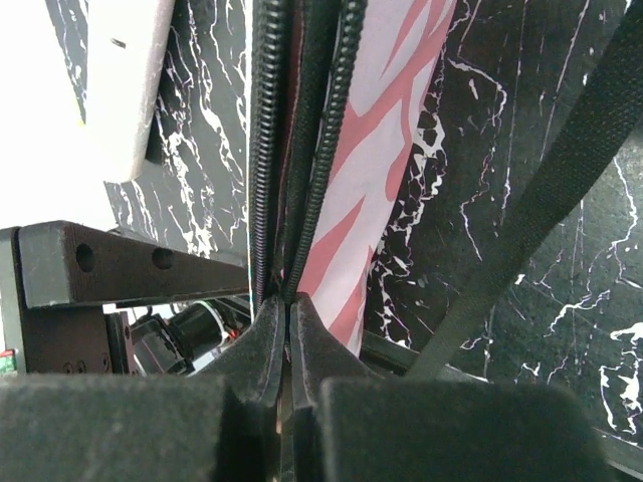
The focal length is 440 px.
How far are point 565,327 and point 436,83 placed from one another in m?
0.16

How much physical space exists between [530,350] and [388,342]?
0.12 m

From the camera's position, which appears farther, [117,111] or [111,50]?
[117,111]

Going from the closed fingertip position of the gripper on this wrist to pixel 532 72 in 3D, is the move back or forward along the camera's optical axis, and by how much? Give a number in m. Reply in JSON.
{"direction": "forward", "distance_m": 0.071}

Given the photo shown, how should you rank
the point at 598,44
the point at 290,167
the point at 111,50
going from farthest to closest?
the point at 111,50 > the point at 598,44 > the point at 290,167

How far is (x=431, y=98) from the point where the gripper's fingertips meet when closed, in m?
0.17

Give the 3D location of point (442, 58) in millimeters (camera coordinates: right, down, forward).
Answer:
(66, -100, 244)

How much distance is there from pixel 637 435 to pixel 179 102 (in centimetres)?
44.4

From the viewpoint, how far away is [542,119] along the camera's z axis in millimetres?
225

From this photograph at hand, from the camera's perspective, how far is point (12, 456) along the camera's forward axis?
28mm

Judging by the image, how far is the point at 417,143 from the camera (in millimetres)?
275

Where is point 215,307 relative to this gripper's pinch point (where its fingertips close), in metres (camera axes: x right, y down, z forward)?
(-0.123, 0.063, 0.390)

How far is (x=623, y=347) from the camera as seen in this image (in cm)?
24.3

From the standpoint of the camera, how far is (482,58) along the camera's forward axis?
0.758ft

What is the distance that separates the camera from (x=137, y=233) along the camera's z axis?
2.114ft

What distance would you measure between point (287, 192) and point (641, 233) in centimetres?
19.7

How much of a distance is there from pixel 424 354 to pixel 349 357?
10.80 inches

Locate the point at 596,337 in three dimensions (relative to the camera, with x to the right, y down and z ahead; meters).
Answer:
(0.153, 0.054, 0.251)

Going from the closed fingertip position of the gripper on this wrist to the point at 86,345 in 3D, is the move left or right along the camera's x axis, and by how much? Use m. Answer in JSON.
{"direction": "left", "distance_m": 0.066}

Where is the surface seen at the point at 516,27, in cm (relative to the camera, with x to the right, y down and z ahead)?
(9.4, -10.3, 21.5)

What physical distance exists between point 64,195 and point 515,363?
66.5 cm

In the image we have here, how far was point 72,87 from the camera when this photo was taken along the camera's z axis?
1.923 feet

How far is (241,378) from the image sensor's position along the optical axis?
0.08 metres

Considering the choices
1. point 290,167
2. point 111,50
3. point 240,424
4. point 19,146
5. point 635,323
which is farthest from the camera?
point 19,146

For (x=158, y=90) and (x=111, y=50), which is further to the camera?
(x=158, y=90)

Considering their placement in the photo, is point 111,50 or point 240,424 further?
point 111,50

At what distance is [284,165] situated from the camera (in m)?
0.10
